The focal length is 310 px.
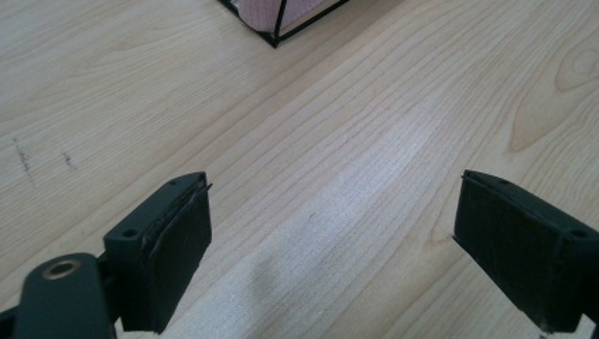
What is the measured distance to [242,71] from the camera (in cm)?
20.1

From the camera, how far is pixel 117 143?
181mm

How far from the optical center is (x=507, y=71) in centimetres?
18.8

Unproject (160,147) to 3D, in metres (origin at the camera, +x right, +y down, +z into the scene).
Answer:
(-0.081, -0.013, 0.178)

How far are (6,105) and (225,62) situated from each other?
0.146 m

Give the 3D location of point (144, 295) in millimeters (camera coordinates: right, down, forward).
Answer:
(-34, 27, 66)

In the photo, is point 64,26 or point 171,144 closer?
point 171,144

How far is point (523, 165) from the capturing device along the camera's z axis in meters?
0.159

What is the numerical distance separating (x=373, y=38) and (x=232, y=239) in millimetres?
159

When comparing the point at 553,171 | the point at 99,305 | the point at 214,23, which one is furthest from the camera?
the point at 214,23

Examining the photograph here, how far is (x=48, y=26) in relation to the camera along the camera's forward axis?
0.235 m

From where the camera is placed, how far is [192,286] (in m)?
0.142

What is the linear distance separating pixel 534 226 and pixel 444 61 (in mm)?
154

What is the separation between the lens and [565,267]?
0.064m

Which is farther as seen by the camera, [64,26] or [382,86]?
[64,26]

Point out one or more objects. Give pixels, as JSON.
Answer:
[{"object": "wire rack", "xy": [279, 28]}]

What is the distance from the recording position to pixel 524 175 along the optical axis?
0.156 m
